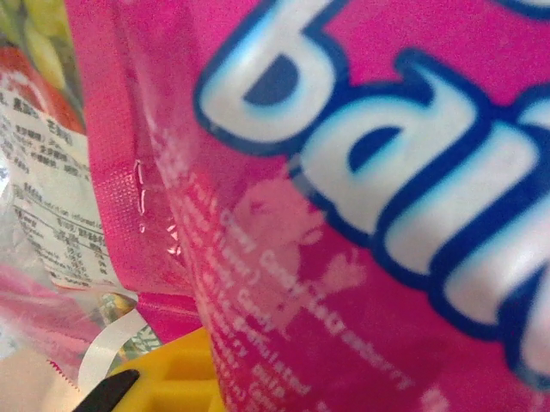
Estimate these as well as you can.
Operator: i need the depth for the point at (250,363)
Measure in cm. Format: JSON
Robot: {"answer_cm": 5.5}
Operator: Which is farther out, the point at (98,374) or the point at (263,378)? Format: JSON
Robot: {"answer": "point at (98,374)"}
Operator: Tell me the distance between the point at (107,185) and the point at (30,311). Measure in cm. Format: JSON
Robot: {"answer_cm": 12.0}
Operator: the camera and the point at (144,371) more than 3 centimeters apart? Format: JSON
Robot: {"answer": true}
